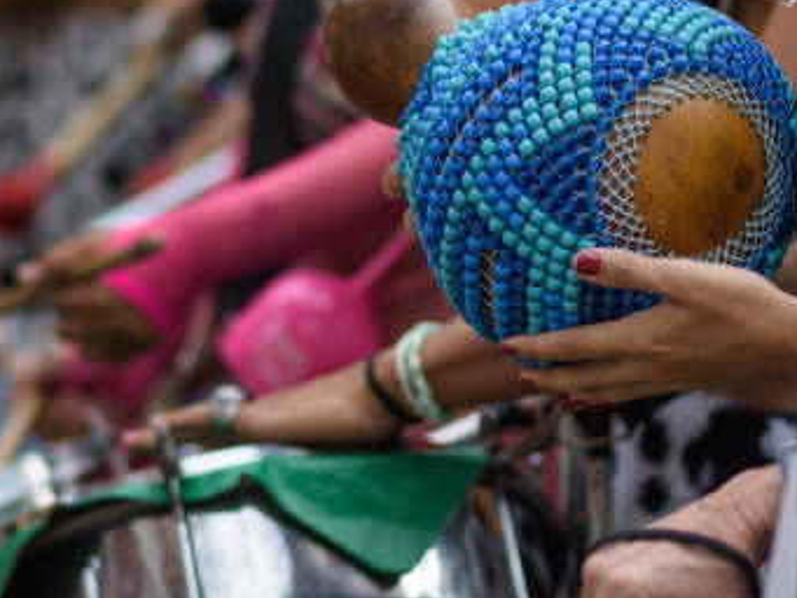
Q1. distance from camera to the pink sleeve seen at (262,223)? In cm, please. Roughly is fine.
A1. 195 centimetres from the camera.

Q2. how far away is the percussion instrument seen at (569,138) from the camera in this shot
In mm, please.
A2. Maybe 1269 millimetres.

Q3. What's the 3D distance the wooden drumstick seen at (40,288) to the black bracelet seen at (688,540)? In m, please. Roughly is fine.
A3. Around 0.90 metres.

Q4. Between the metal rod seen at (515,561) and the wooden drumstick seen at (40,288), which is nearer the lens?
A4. I'd say the metal rod.

